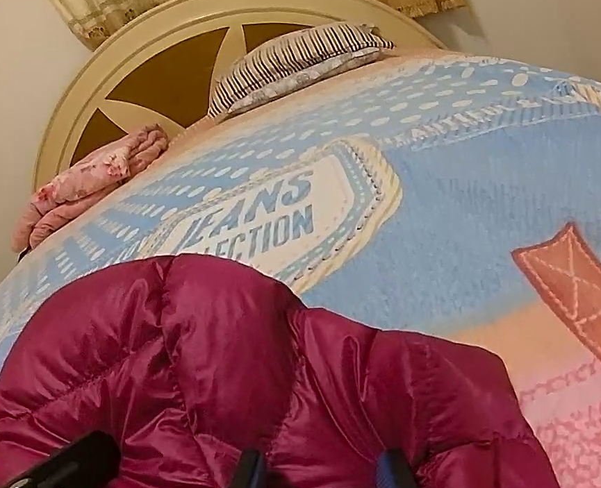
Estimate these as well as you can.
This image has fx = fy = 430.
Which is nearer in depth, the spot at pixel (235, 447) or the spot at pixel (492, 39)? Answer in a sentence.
Comparing the spot at pixel (235, 447) with the spot at pixel (492, 39), the nearer to the camera is the spot at pixel (235, 447).
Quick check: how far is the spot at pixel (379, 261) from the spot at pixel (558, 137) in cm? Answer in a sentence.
The estimated distance from the spot at pixel (558, 137) to the spot at pixel (379, 261) is 23.8cm.
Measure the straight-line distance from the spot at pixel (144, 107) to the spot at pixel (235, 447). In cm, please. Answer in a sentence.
The distance from the spot at pixel (144, 107) to the spot at pixel (235, 447) is 169.5cm.
